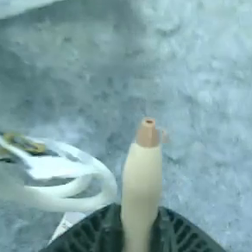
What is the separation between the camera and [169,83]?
0.222 m

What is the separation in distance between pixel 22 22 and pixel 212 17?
117 millimetres

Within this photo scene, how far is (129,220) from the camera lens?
115 millimetres

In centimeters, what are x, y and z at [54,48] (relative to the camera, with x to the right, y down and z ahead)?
(-4.3, -4.7, 24.3)

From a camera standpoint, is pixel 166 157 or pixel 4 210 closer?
pixel 166 157

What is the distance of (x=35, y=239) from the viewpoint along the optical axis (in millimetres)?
241

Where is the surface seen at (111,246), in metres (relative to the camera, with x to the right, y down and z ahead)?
(-0.004, 0.035, 0.112)

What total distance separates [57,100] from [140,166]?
144 mm

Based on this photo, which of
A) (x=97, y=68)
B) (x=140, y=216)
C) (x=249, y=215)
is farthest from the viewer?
(x=97, y=68)

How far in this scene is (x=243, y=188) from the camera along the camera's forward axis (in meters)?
0.207

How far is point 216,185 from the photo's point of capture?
21.1 cm

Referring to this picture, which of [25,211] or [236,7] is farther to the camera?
[25,211]

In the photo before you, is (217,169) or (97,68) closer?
(217,169)

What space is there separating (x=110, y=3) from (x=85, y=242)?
0.164m

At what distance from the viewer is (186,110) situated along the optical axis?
0.716 feet

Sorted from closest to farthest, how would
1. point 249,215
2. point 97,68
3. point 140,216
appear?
point 140,216
point 249,215
point 97,68

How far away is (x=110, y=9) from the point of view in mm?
234

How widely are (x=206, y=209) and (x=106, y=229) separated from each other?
11.3cm

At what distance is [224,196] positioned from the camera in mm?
209

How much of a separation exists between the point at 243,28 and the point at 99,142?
0.343 ft

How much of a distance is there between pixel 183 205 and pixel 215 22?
4.11 inches

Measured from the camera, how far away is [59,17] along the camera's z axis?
243mm

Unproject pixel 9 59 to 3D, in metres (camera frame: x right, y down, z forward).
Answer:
(-0.072, -0.041, 0.252)
